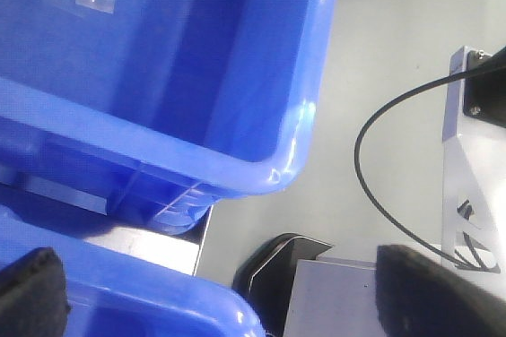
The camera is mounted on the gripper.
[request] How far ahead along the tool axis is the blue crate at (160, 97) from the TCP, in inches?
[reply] About 10.7 inches, forward only.
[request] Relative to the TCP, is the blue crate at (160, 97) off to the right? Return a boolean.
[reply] False
